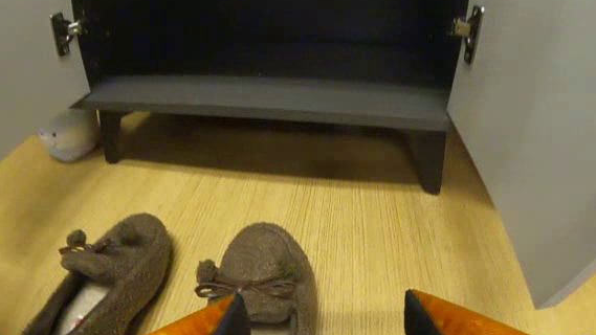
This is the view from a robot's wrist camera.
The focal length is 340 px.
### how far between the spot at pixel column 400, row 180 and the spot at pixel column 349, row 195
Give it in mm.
Around 79 mm.

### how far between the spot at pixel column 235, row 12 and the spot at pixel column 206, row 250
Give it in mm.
Around 532 mm.

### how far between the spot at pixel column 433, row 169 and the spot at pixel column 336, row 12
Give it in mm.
Around 405 mm.

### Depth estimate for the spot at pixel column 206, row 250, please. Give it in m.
Approximately 0.346 m.

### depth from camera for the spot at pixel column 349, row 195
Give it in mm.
About 420 mm from the camera.

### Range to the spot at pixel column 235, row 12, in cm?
Somewhere near 61.0 cm.

